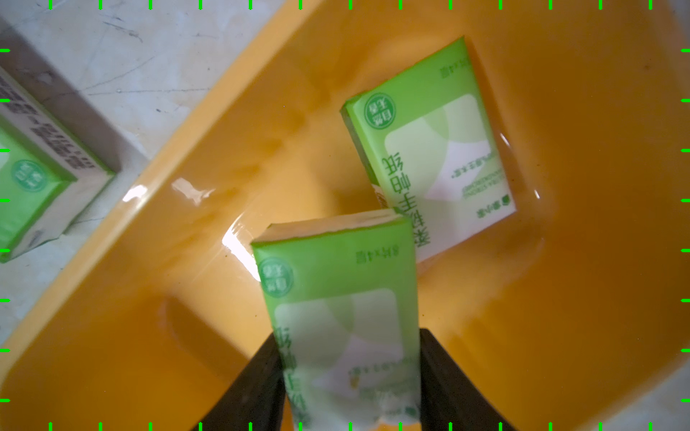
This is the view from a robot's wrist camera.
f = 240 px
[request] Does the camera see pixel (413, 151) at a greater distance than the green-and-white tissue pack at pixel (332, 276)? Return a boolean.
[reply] True
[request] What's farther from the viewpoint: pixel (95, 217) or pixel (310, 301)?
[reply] pixel (95, 217)
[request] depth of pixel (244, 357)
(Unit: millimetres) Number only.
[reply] 154
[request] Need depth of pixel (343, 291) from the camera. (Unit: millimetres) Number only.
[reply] 78
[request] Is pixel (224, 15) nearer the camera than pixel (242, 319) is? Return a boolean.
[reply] True
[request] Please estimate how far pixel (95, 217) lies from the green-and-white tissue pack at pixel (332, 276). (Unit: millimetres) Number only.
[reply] 146
